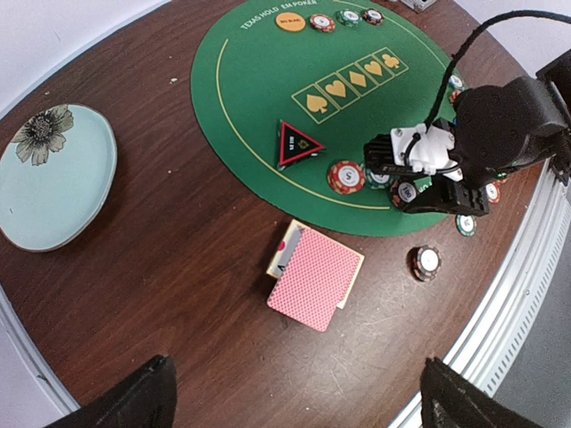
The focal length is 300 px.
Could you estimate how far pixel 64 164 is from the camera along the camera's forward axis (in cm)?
30.0

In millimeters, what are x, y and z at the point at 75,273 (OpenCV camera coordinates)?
(-252, 58, 282)

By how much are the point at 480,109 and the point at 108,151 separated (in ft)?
1.221

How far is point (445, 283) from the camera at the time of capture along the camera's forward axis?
362 mm

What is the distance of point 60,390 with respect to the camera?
0.243m

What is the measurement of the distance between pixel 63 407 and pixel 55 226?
22.1 cm

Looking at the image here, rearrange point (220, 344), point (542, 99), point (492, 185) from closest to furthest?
point (542, 99)
point (220, 344)
point (492, 185)

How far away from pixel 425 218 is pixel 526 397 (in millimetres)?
372

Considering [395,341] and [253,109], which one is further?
[253,109]

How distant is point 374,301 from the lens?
339mm

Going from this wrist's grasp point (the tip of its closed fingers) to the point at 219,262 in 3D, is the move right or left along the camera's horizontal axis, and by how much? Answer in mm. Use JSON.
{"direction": "left", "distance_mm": 81}

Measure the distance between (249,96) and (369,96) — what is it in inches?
6.97

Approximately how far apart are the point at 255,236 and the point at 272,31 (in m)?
0.330

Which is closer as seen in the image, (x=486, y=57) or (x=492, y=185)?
(x=492, y=185)

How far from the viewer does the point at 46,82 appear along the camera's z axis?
328 millimetres

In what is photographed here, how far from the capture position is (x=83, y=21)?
33.0 cm

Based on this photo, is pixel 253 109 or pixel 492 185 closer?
pixel 253 109

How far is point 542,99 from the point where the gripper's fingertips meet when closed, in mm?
202

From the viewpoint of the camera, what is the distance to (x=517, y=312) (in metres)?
0.372

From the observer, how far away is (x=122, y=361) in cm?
27.0

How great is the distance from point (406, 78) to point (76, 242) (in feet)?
1.762

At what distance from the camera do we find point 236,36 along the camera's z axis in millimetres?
397

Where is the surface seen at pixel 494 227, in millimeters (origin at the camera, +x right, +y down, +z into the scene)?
(318, 7, 402)

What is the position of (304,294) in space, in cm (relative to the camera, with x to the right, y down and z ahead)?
(1.1, 7.1, 29.1)

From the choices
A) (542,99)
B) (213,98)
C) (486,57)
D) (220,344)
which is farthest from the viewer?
(486,57)

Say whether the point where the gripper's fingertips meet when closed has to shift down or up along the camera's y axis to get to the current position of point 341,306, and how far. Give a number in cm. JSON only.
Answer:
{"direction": "down", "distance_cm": 3.7}

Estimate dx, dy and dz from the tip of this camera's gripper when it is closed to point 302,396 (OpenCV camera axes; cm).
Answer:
(0.9, 14.1, 20.5)
